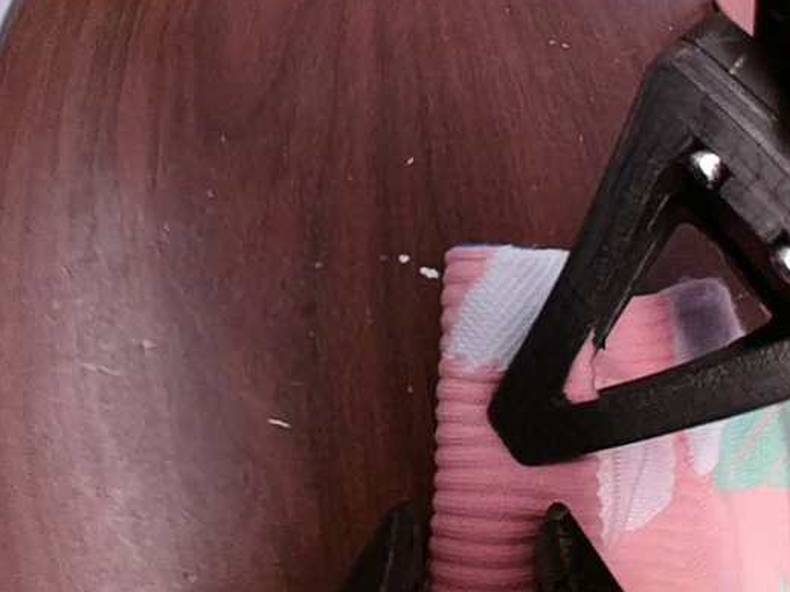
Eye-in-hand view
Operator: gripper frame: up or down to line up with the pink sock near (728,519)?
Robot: down
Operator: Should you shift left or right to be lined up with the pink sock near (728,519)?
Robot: right
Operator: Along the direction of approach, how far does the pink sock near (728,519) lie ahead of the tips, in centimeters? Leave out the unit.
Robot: 1.7
